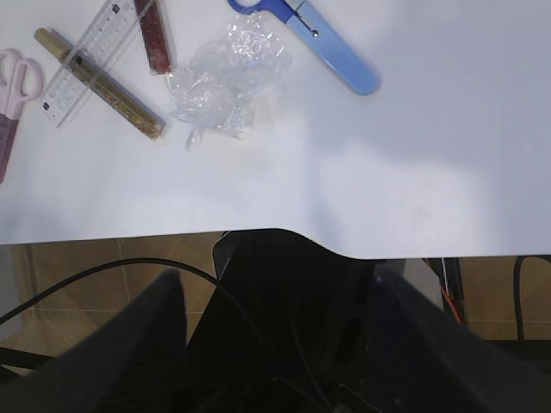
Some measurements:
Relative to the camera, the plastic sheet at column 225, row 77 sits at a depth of 0.295 m.
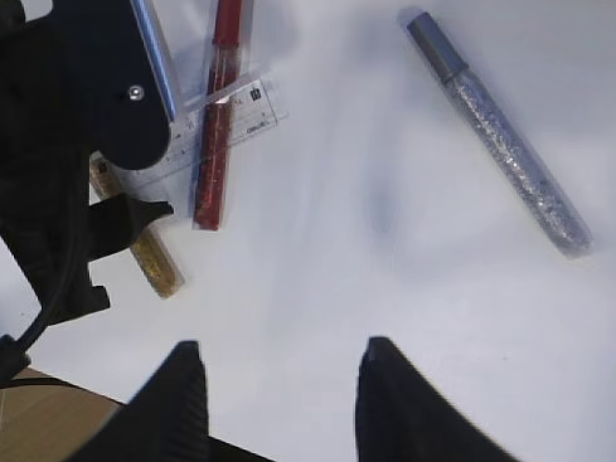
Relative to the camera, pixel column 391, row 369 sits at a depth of 0.103 m.
